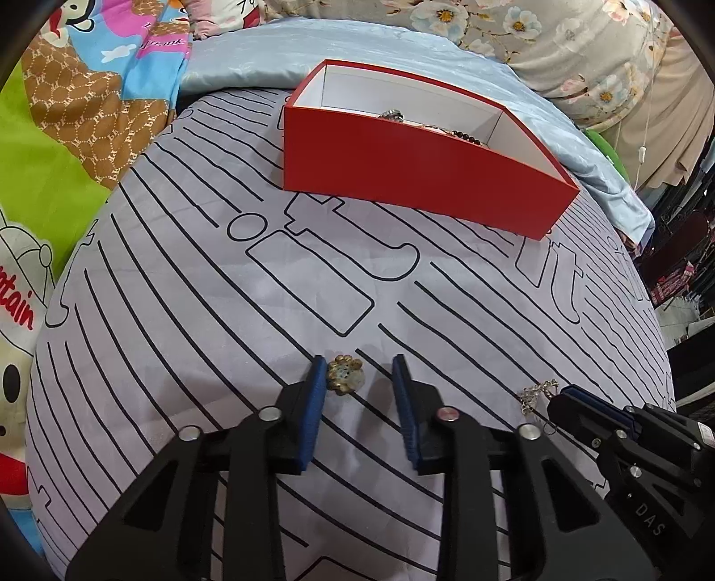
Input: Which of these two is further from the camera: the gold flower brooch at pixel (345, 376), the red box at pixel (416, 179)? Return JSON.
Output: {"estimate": "red box"}
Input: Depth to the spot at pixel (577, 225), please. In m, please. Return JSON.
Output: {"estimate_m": 0.250}
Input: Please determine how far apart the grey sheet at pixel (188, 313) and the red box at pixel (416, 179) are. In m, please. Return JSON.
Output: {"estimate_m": 0.162}
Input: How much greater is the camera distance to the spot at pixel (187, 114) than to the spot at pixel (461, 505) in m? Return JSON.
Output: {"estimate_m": 0.191}
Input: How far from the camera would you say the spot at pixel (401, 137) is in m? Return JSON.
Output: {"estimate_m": 0.144}
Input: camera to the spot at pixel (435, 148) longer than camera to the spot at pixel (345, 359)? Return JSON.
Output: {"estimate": true}
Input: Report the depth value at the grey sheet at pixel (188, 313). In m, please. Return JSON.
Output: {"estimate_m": 0.125}
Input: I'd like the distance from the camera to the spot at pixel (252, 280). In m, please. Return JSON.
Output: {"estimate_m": 0.142}
